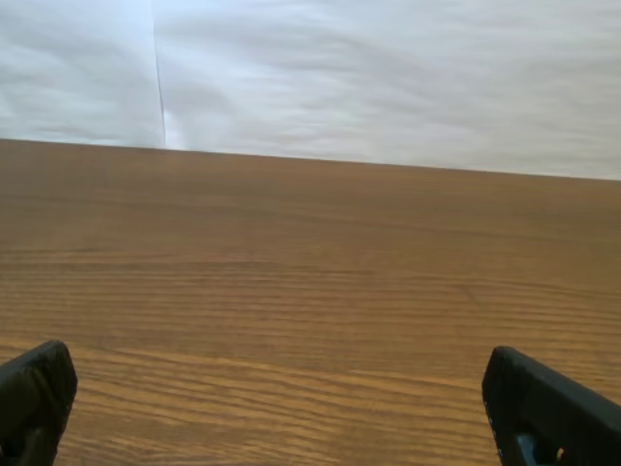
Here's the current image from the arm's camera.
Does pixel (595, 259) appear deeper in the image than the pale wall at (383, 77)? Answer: no
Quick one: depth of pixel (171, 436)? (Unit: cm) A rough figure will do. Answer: 25 cm
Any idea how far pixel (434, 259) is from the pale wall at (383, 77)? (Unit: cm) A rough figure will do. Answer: 27 cm
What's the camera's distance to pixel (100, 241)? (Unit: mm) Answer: 425 mm
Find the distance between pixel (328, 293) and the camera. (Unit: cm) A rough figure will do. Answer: 38 cm
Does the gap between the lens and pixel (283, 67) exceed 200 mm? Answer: yes
